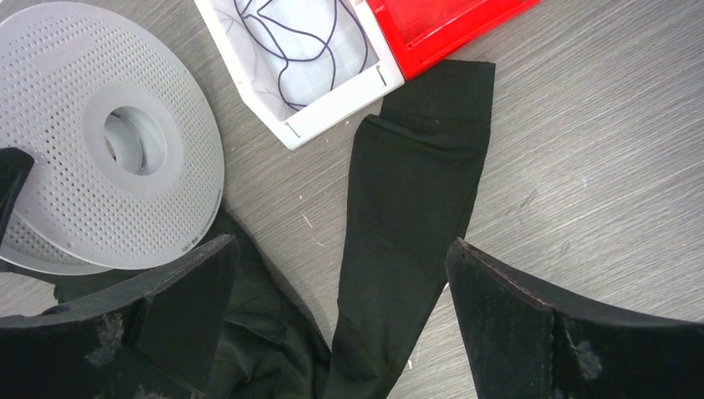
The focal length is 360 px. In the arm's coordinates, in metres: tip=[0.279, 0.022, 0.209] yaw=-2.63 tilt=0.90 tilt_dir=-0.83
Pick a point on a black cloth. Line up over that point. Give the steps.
Black cloth: pixel (406, 191)
Where the gripper would land: (399, 222)
Gap right in the image ≈ 0.007 m
Gap up in the image ≈ 0.028 m
Image right, in the arm's axes = (cos(yaw), sin(yaw)) = (cos(-2.63), sin(-2.63)) = (-0.872, -0.490)
Image up, in the arm's axes = (-sin(yaw), cos(yaw)) = (0.490, -0.872)
Move = gap right * image right + gap up * image up = 0.007 * (-0.872, -0.490) + 0.028 * (0.490, -0.872) = (0.008, -0.028) m
Goal = tip + move = (0.279, 0.022) + (0.008, -0.028) = (0.287, -0.006) m
Length of the move = sqrt(0.008^2 + (-0.028)^2) = 0.029 m
Lined up before moving (within 0.02 m)? 0.029 >= 0.02, so no
